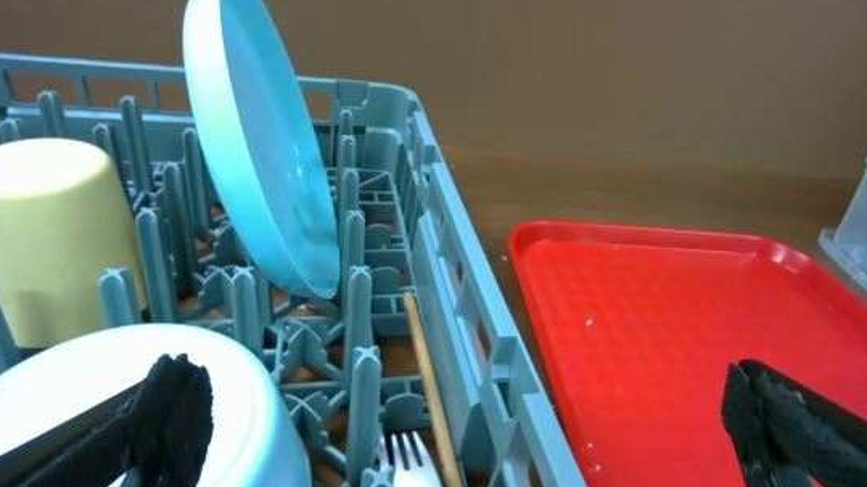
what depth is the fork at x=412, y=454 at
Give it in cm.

24.0 cm

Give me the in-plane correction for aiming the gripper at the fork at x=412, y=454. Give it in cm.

left 2.5 cm and down 13.6 cm

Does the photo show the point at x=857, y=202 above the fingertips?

yes

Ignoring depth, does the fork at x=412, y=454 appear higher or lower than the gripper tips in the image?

lower

